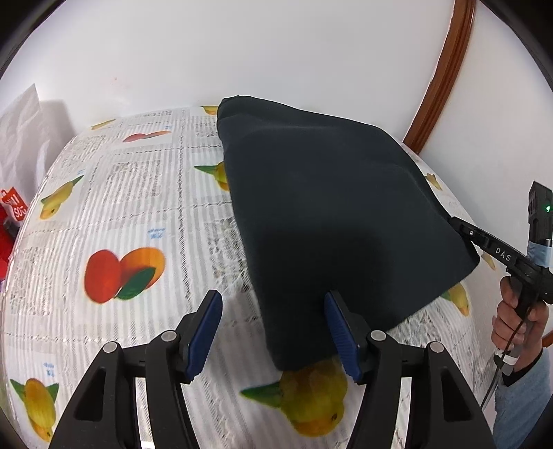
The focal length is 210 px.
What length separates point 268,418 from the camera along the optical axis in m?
0.104

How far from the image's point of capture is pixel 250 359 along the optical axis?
0.130 meters

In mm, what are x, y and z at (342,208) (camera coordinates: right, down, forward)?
(53, -24, 159)

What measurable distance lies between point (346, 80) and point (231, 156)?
447 millimetres

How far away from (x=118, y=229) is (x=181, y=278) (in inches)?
3.45

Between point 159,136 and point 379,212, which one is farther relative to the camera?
point 159,136

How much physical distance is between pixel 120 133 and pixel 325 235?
1.231ft

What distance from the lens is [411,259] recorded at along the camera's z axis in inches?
5.90

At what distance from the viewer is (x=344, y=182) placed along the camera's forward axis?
178 mm

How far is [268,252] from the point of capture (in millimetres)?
133

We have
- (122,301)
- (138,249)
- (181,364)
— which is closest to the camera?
(181,364)

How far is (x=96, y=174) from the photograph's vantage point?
200mm

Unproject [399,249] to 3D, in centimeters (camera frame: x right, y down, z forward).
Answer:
(10.1, 0.8, 15.1)

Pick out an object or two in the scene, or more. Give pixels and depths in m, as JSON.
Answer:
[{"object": "fruit-printed bench", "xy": [131, 214], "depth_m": 0.180}]

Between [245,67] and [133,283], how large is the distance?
0.434 m

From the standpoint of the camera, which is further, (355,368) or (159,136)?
(159,136)

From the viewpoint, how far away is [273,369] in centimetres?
12.8

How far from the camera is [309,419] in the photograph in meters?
0.107
